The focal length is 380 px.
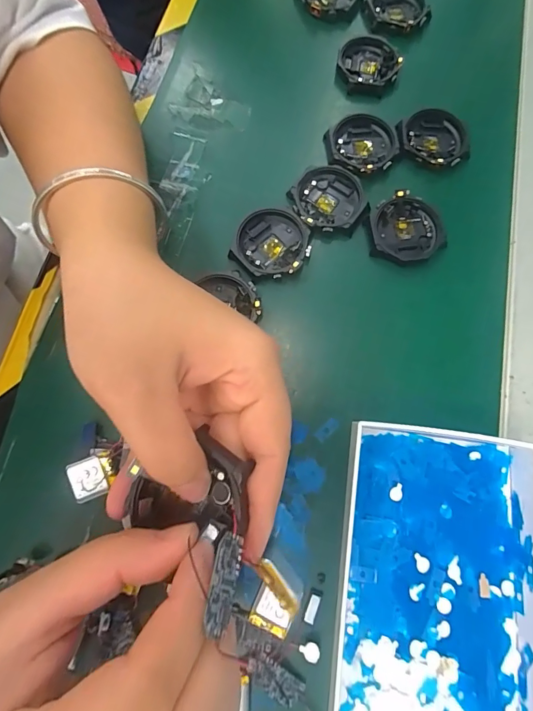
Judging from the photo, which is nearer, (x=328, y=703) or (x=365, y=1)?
(x=328, y=703)

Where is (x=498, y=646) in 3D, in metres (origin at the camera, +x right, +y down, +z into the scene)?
(0.122, 0.146, 0.212)

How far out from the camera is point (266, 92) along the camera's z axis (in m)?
0.516

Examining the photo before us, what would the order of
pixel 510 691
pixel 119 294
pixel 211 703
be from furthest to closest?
pixel 510 691 > pixel 119 294 > pixel 211 703

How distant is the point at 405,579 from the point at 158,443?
0.160 metres

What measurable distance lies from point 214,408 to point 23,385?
5.57 inches

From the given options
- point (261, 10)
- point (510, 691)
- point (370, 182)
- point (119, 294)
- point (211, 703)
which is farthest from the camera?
point (261, 10)

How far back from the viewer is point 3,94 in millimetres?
212

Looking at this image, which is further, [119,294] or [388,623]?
[388,623]

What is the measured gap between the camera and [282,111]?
1.736 ft

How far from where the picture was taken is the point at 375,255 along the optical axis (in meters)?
0.248

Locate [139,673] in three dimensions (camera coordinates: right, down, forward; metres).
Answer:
(-0.032, 0.081, 0.120)

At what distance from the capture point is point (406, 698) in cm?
20.8

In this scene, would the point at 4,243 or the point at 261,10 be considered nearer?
the point at 4,243

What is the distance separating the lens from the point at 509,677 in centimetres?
21.0

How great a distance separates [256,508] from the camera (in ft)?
0.519

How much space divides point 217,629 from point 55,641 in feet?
0.171

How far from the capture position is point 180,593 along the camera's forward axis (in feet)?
0.446

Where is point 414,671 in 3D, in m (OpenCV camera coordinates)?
(0.076, 0.152, 0.211)

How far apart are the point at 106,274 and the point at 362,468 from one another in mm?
171

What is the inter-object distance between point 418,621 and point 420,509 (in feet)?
0.169

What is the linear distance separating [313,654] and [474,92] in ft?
1.581

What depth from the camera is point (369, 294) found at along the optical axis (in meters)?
0.263
